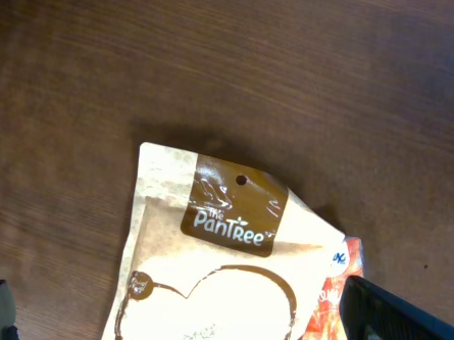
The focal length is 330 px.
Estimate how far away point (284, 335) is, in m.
0.25
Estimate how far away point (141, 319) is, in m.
0.26
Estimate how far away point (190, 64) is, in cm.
27.6
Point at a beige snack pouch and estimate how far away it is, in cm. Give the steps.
Location: (230, 246)
Opposite edges: (123, 252), (318, 291)
Size in the image = sqrt((318 - 123)^2 + (291 - 252)^2) = 199 px
Actual size ≈ 15.1 cm
Distance = focal length * actual size / size in the image = 330 * 15.1 / 199 = 25.0 cm
